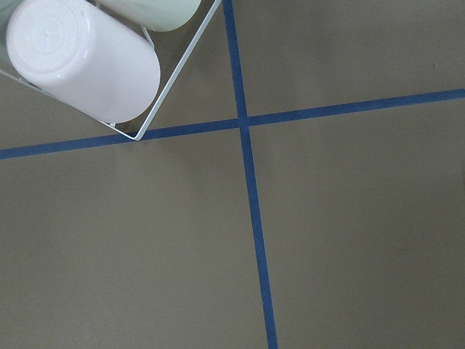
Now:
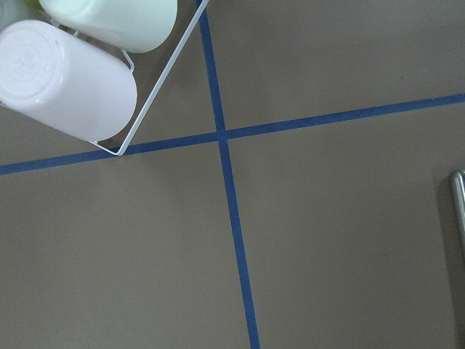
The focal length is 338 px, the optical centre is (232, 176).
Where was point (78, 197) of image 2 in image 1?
[94, 182]
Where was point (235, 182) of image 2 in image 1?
[255, 171]
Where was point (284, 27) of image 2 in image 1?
[311, 10]
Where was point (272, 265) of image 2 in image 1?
[292, 258]
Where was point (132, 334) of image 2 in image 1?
[146, 324]
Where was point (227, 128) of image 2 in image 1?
[248, 114]
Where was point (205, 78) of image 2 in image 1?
[228, 61]
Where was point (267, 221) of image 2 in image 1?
[288, 212]
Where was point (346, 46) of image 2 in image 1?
[377, 31]
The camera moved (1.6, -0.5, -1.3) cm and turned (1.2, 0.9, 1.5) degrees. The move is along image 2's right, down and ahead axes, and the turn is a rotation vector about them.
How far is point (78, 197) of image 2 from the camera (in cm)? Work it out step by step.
In image 1: (94, 182)
Lens distortion: small
With the camera's turn undone = (94, 182) rotated by (-1.2, -0.9, -1.5) degrees = (88, 193)
Shift in x = 88 − 78 = 10 px
Pixels from centre = 88 − 232 = -144 px
Depth = (focal length × move right − pixels from centre × move ahead) / shift = (338 × 1.6 − (-144) × (-1.3)) / 10 = (540.8 − 187.2) / 10 = 353.6 / 10 = 35.4 cm
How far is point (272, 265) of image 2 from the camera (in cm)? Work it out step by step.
In image 1: (292, 258)
Lens distortion: small
With the camera's turn undone = (292, 258) rotated by (-1.2, -0.9, -1.5) degrees = (289, 264)
Shift in x = 289 − 272 = 17 px
Pixels from centre = 289 − 232 = 57 px
Depth = (focal length × move right − pixels from centre × move ahead) / shift = (338 × 1.6 − 57 × (-1.3)) / 17 = (540.8 − (-74.1)) / 17 = 614.9 / 17 = 36.2 cm
